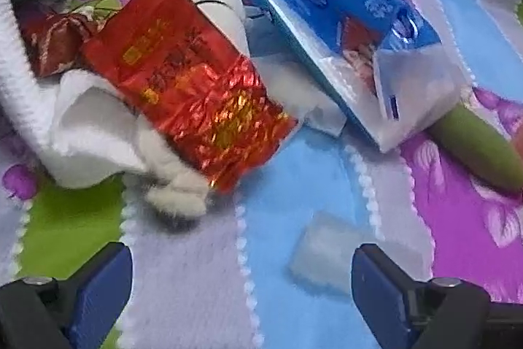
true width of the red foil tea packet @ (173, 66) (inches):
2.2
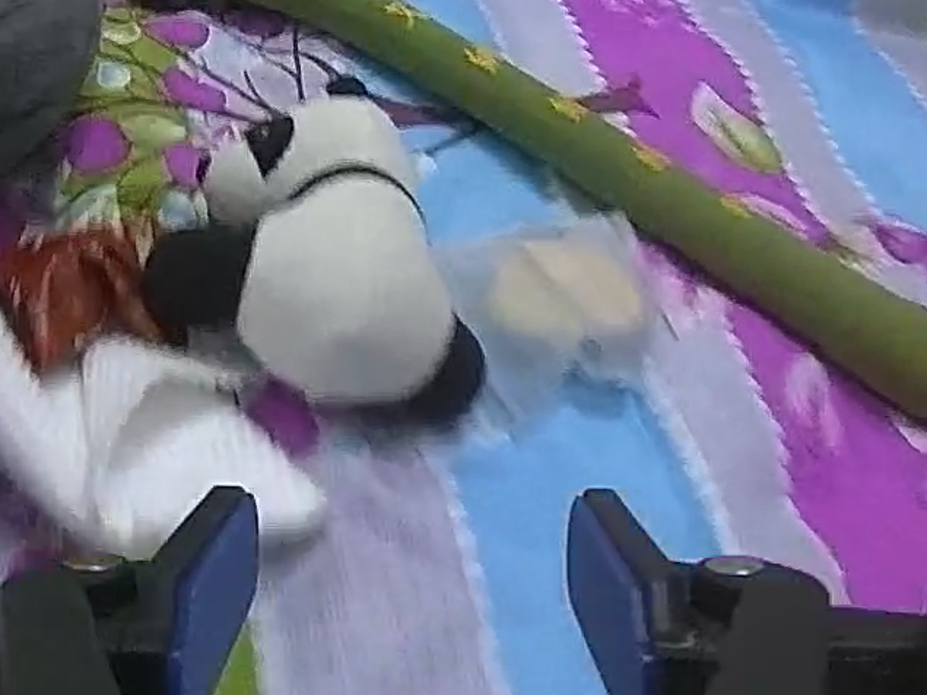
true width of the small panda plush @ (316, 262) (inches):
2.9
